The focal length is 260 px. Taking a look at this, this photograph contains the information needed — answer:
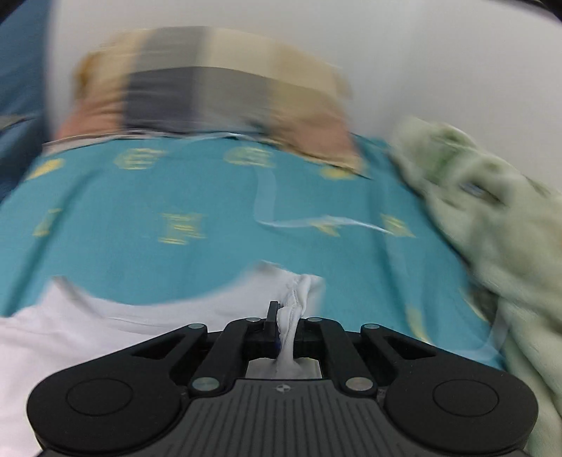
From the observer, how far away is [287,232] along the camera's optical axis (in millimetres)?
278

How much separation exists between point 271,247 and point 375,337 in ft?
0.590

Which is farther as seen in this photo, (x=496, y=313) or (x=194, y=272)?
(x=496, y=313)

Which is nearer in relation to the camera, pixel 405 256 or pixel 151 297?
pixel 151 297

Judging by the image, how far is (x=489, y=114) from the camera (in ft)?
1.689

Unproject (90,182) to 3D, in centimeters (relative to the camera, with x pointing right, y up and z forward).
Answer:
(-24.3, 7.9, 25.7)

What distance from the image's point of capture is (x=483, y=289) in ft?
1.027

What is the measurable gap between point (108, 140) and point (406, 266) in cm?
48.7

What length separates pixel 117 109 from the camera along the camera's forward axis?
0.367 metres

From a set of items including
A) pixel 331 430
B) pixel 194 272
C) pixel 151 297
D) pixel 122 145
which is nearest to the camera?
pixel 331 430

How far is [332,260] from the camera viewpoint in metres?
0.265

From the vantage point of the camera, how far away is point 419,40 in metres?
0.663

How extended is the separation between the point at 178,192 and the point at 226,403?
270 millimetres

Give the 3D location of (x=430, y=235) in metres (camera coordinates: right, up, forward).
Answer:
(0.236, 0.016, 0.375)

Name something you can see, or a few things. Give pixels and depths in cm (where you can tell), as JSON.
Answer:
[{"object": "green fleece blanket", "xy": [492, 218], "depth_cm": 33.4}, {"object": "checked pillow", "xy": [211, 95], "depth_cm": 43.0}, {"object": "white shirt", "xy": [116, 316]}]

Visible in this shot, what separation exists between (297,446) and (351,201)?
361 millimetres

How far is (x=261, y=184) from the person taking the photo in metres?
0.335

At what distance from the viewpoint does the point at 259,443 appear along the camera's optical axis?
42 mm
